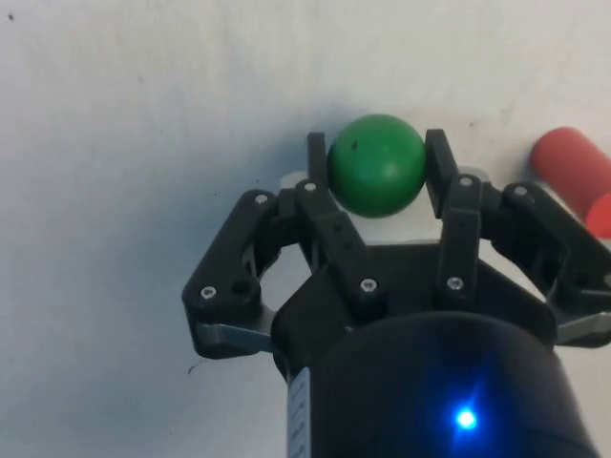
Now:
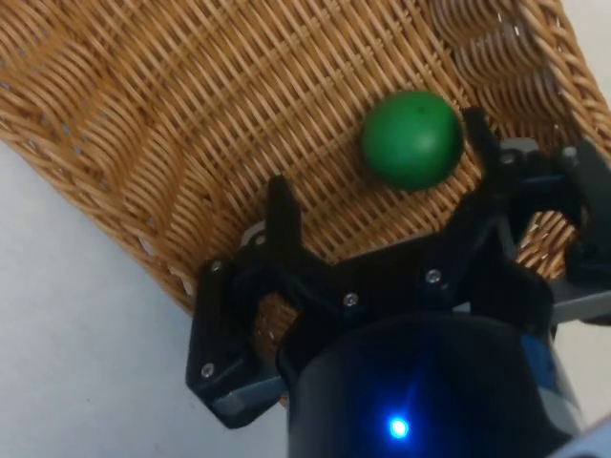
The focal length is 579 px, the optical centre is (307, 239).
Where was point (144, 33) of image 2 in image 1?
out of view
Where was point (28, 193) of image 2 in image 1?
out of view
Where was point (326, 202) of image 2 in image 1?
out of view
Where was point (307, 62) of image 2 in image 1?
out of view
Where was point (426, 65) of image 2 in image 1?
out of view
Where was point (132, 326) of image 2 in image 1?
out of view
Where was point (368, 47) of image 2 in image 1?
out of view
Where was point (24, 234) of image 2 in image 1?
out of view
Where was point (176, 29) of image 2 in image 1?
out of view
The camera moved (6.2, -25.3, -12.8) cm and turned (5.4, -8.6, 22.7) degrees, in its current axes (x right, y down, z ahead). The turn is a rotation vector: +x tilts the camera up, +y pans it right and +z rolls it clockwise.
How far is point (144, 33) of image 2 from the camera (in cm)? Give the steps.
In image 1: out of view, so can't triangulate
Depth ≈ 24.8 cm
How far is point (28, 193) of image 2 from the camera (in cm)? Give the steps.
In image 1: out of view, so can't triangulate
Depth ≈ 28.0 cm
